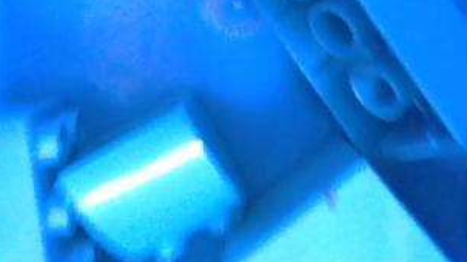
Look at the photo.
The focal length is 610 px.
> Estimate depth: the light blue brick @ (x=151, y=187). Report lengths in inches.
5.1 inches
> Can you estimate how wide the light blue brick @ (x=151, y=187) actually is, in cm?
3.2 centimetres
